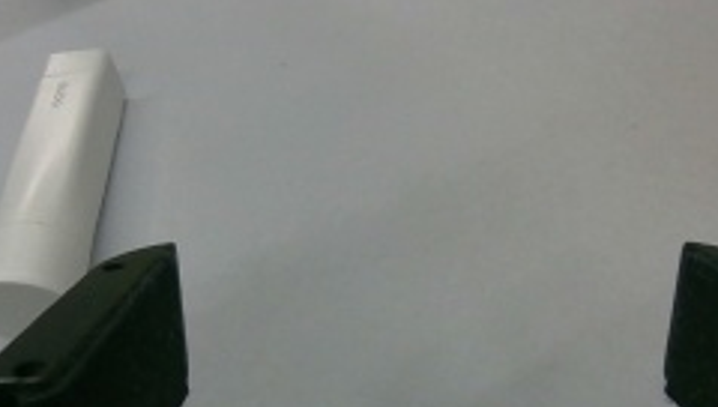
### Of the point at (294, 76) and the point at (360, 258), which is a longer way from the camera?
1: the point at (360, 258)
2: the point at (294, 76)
2

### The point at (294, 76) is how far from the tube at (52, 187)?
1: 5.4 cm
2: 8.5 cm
2

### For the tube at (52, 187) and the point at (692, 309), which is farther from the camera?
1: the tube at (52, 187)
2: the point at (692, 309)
1

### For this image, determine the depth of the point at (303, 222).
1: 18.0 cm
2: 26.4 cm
1

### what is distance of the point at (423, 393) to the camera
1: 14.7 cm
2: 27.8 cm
1

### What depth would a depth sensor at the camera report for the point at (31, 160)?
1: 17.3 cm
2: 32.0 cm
1

